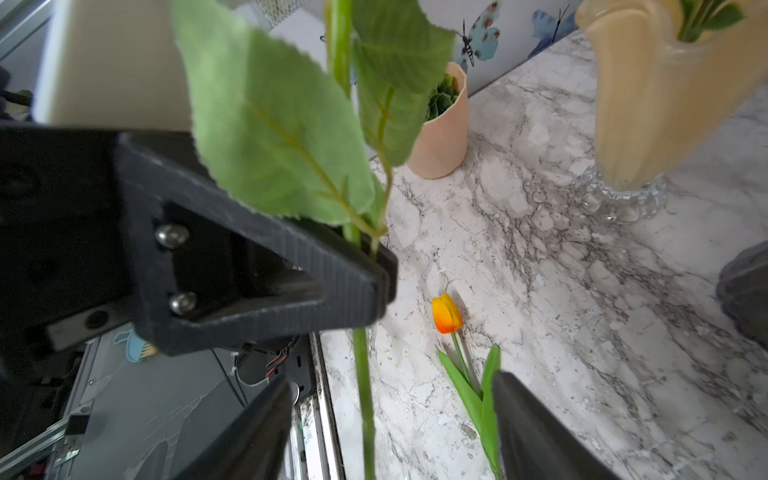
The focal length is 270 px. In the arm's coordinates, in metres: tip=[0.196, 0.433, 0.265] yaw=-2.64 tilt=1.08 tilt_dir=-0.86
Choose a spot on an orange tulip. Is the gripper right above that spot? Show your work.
Orange tulip: at (446, 314)
Where the gripper would land: (469, 415)
Gap right in the image ≈ -0.008 m
Gap up in the image ≈ 0.097 m
Image right, in the arm's axes = (cos(yaw), sin(yaw)) = (cos(-2.64), sin(-2.64)) = (-0.877, -0.481)
Image up, in the arm's axes = (-sin(yaw), cos(yaw)) = (0.481, -0.877)
Move = gap right * image right + gap up * image up = -0.008 * (-0.877, -0.481) + 0.097 * (0.481, -0.877) = (0.054, -0.081) m
Target = tip + move = (0.196, 0.433) + (0.054, -0.081) = (0.250, 0.352) m
Length of the move = sqrt(0.054^2 + (-0.081)^2) = 0.097 m
Lined up (within 0.02 m)? 0.097 >= 0.02, so no
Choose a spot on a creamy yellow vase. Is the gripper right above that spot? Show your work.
Creamy yellow vase: at (670, 85)
Where the gripper would land: (469, 415)
Gap right in the image ≈ 0.180 m
Gap up in the image ≈ 0.170 m
Image right, in the arm's axes = (cos(yaw), sin(yaw)) = (cos(-2.64), sin(-2.64)) = (-0.877, -0.481)
Image up, in the arm's axes = (-sin(yaw), cos(yaw)) = (0.481, -0.877)
Move = gap right * image right + gap up * image up = 0.180 * (-0.877, -0.481) + 0.170 * (0.481, -0.877) = (-0.076, -0.236) m
Target = tip + move = (0.196, 0.433) + (-0.076, -0.236) = (0.120, 0.197) m
Length of the move = sqrt((-0.076)^2 + (-0.236)^2) = 0.248 m
Lined up (within 0.02 m)? 0.248 >= 0.02, so no
